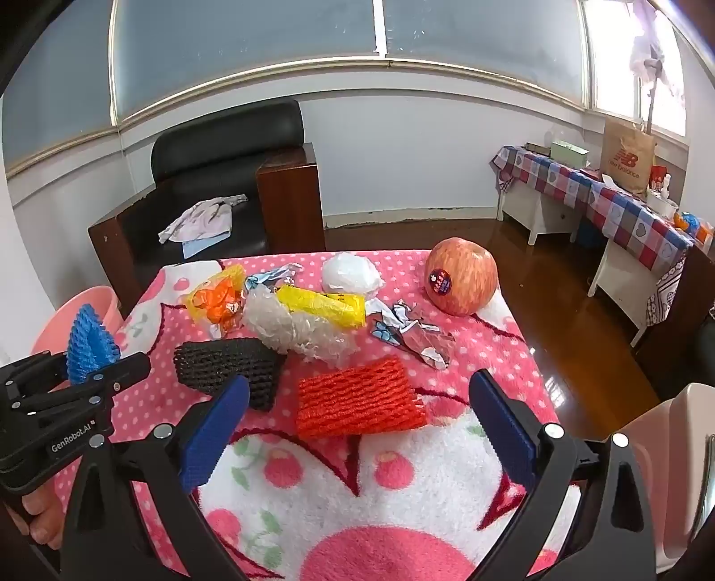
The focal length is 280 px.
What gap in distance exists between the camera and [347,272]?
0.276m

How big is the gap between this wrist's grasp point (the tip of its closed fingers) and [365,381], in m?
0.083

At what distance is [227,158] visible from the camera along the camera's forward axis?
1078 mm

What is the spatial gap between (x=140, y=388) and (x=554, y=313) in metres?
1.322

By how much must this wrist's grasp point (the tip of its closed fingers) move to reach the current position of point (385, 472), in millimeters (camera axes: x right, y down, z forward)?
(19, 87, 34)

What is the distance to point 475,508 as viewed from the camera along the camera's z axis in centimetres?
13.0

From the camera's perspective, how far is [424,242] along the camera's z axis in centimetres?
145.1

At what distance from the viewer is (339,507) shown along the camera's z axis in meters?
0.143

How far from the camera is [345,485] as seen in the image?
15.7cm

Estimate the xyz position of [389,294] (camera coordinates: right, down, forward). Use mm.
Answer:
(36, 0, 311)

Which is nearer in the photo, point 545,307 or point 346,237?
point 545,307

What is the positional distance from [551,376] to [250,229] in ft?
3.697

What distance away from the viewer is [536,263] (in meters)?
1.263

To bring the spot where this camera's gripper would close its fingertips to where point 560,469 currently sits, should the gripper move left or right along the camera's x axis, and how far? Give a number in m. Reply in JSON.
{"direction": "right", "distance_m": 0.049}

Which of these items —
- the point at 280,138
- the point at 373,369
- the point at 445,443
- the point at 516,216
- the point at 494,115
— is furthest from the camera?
the point at 516,216

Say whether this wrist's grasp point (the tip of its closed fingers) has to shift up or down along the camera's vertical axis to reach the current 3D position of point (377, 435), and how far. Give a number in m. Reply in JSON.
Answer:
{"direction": "down", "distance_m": 0.069}

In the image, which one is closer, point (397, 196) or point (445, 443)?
point (445, 443)

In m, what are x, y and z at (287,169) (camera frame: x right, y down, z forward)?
(-0.195, -0.350, 0.693)

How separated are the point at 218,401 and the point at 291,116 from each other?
4.369 feet

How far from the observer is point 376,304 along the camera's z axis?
0.253 metres

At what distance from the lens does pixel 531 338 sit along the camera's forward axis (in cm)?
87.7

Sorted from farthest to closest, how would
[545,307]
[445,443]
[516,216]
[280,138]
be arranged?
[516,216] > [280,138] > [545,307] > [445,443]

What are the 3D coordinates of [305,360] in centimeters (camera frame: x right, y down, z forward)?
(-4.3, 5.4, 22.0)

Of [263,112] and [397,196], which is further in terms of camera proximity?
[397,196]

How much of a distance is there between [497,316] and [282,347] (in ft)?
0.710

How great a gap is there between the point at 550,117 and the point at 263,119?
1.804 metres

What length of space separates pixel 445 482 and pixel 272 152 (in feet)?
4.344
